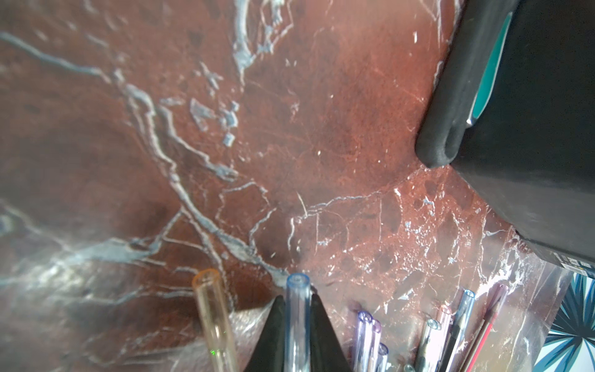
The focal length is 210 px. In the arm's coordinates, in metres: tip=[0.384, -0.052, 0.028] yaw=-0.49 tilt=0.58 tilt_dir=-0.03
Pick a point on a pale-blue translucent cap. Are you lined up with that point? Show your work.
Pale-blue translucent cap: pixel (297, 316)
Where the gripper would land: (297, 303)
Offset right in the image ≈ -0.001 m
Offset up in the image ≈ -0.004 m
Image right, in the arm's axes = (cos(yaw), sin(yaw)) = (cos(-0.49), sin(-0.49)) = (0.882, -0.471)
Image up, in the arm's axes = (-sin(yaw), cos(yaw)) = (0.471, 0.882)
Move = offset right · image right + offset up · image up = -0.001 · (0.882, -0.471) + (-0.004) · (0.471, 0.882) = (-0.003, -0.003) m
Goal = tip + move = (0.384, -0.052) + (-0.003, -0.003) = (0.381, -0.055) m
Length of the move = √((-0.003)² + (-0.003)²) = 0.004 m
Lined up (within 0.02 m)? 0.004 < 0.02, so yes
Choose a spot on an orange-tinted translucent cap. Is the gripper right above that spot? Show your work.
Orange-tinted translucent cap: pixel (211, 316)
Where the gripper would land: (297, 303)
Offset right in the image ≈ -0.035 m
Offset up in the image ≈ 0.005 m, after correcting for the viewing angle (in raw pixels, the point is below the landing spot)
Image right, in the arm's axes = (cos(yaw), sin(yaw)) = (cos(-0.49), sin(-0.49)) = (0.882, -0.471)
Image up, in the arm's axes = (-sin(yaw), cos(yaw)) = (0.471, 0.882)
Move = offset right · image right + offset up · image up = -0.035 · (0.882, -0.471) + 0.005 · (0.471, 0.882) = (-0.029, 0.021) m
Goal = tip + move = (0.384, -0.052) + (-0.029, 0.021) = (0.355, -0.031) m
Length of the move = √((-0.029)² + 0.021²) = 0.036 m
Lined up (within 0.02 m)? 0.036 ≥ 0.02, so no
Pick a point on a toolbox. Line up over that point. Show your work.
Toolbox: pixel (531, 144)
Where the gripper would land: (297, 303)
Offset right in the image ≈ 0.125 m
Offset up in the image ≈ 0.065 m
Image right, in the arm's axes = (cos(yaw), sin(yaw)) = (cos(-0.49), sin(-0.49)) = (0.882, -0.471)
Image up, in the arm's axes = (-sin(yaw), cos(yaw)) = (0.471, 0.882)
Move = offset right · image right + offset up · image up = 0.125 · (0.882, -0.471) + 0.065 · (0.471, 0.882) = (0.141, -0.002) m
Goal = tip + move = (0.384, -0.052) + (0.141, -0.002) = (0.525, -0.054) m
Length of the move = √(0.141² + (-0.002)²) = 0.141 m
Lined up before the move (within 0.02 m)? 0.141 ≥ 0.02, so no
